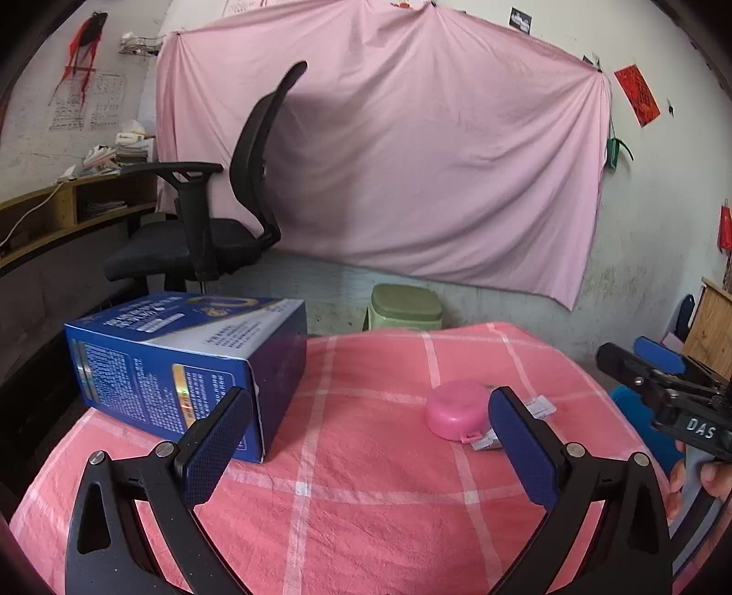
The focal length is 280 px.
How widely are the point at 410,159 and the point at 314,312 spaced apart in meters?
0.714

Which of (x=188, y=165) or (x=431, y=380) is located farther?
(x=188, y=165)

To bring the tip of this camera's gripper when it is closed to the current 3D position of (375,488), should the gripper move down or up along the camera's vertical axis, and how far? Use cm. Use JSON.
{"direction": "down", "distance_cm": 7.1}

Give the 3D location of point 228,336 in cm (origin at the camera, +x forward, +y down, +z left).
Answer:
(14.7, 1.6, 8.0)

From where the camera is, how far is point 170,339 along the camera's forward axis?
5.15 inches

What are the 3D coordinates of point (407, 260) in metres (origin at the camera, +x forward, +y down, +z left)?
(1.010, -0.176, -0.150)

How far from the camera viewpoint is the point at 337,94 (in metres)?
0.754

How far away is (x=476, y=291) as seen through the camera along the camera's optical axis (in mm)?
1088

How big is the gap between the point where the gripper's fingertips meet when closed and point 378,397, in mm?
98

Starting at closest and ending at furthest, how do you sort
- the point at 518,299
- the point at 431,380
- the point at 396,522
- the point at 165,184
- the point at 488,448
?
the point at 396,522 < the point at 488,448 < the point at 431,380 < the point at 165,184 < the point at 518,299

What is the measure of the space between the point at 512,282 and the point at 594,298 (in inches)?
21.84

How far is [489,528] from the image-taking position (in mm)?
114

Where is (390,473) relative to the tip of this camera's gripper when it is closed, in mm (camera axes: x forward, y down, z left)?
(22, 67, -15)

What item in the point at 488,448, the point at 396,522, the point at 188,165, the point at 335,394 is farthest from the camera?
the point at 188,165

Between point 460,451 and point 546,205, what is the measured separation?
1.055 m

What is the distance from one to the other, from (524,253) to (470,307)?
0.327m

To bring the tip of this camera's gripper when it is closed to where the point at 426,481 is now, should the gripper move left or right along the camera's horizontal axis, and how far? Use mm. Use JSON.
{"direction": "right", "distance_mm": 37}

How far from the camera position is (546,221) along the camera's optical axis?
90.5cm

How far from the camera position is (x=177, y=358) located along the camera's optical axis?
4.83 inches

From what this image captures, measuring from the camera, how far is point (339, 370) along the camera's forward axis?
0.258 meters

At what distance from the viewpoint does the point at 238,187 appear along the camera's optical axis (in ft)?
2.475

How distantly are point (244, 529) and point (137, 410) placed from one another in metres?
0.106

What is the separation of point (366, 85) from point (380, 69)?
86 millimetres

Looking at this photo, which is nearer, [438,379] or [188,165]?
[438,379]

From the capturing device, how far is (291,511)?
0.120 meters

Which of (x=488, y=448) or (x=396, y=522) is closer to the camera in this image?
(x=396, y=522)

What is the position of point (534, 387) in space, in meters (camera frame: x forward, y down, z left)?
(0.247, 0.082, -0.174)
